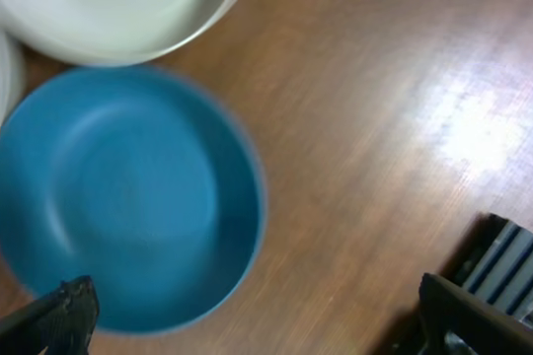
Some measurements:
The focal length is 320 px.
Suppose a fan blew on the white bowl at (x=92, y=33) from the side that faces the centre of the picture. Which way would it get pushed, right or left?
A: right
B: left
B
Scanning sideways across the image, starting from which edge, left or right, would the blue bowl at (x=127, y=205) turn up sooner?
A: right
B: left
B
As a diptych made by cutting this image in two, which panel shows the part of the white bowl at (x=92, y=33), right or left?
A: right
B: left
B
